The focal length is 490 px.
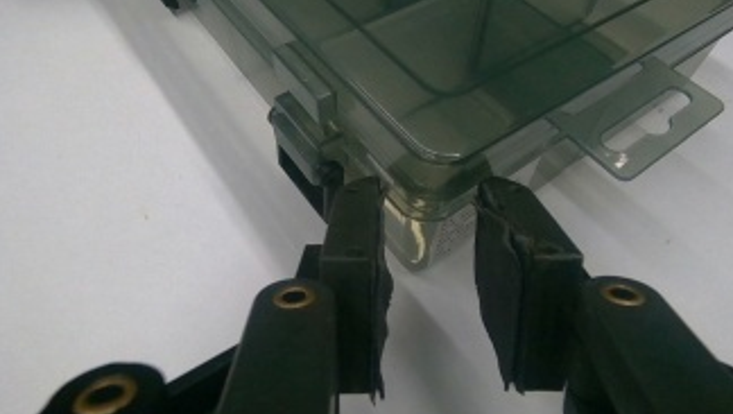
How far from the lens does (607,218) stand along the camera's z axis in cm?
14.2

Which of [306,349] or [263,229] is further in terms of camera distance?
[263,229]

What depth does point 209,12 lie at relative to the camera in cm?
16.9

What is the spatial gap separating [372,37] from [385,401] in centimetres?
8.6

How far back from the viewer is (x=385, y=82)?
108mm

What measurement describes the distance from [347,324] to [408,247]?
1.84 inches

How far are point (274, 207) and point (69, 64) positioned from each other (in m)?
0.101

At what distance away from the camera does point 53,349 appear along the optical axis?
12.4cm

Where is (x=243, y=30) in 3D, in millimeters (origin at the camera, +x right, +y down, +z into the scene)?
(-35, -50, 139)

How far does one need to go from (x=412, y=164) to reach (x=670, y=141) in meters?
0.067

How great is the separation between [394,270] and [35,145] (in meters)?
0.121

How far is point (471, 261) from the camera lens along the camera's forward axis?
13.5 centimetres

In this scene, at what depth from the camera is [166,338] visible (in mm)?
126

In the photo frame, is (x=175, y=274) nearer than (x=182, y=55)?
Yes

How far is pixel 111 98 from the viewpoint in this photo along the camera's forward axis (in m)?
0.170

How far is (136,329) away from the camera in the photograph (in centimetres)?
12.7

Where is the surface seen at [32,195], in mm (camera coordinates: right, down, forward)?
(-98, -3, 149)

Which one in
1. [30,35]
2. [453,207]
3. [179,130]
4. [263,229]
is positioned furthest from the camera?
[30,35]

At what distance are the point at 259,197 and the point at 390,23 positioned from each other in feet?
0.208

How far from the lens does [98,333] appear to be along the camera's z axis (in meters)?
0.127

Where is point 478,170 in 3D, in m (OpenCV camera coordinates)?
(0.021, -0.007, 0.089)

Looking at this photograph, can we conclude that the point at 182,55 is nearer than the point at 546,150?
No

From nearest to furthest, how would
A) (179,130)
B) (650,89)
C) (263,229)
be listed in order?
(650,89) < (263,229) < (179,130)
